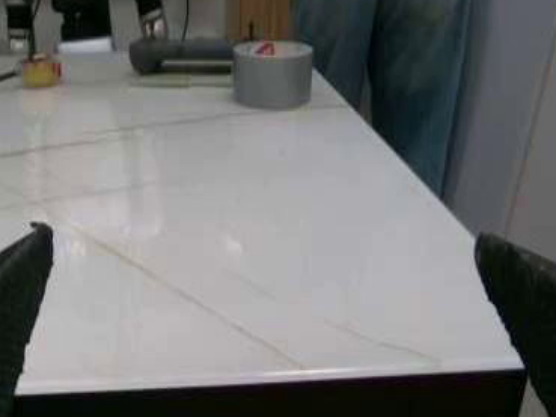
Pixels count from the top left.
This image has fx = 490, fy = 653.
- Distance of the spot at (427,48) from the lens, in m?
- Around 1.023 m
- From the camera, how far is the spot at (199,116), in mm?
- Around 568 mm
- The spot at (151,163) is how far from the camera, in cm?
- Around 44.7 cm
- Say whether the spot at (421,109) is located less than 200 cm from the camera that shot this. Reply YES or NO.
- YES
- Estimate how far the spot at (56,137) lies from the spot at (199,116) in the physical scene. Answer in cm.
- Around 16.2 cm
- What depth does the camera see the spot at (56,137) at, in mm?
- Around 499 mm
